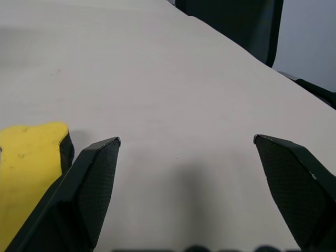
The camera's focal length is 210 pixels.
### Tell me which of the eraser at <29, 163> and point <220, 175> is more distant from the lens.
Point <220, 175>.

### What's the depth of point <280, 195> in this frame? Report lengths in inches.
About 3.2 in.

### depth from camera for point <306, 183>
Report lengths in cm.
About 6.7 cm.

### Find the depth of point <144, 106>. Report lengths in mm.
About 169 mm.

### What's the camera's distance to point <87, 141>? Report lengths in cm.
About 13.1 cm.

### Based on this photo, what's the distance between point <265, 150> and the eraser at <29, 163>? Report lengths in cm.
About 11.4 cm.

